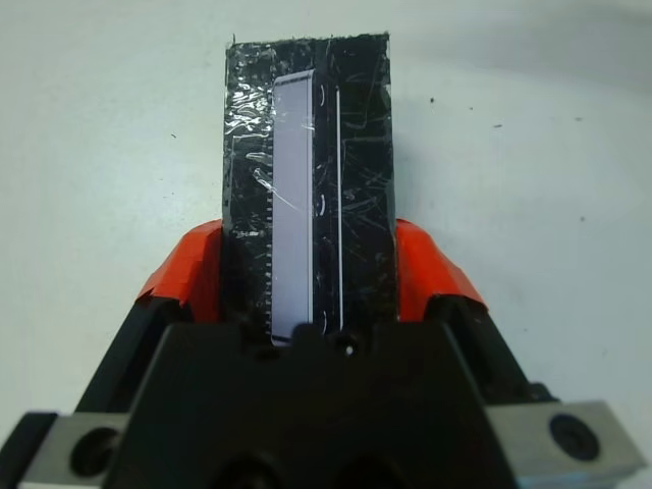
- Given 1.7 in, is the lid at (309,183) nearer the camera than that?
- No.
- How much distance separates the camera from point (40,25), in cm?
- Approx. 18.6 cm.
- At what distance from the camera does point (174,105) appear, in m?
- Approx. 0.158 m.
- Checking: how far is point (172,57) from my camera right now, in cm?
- Approx. 16.9 cm.
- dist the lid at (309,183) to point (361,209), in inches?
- Approx. 0.8 in.
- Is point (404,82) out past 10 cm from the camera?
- Yes.
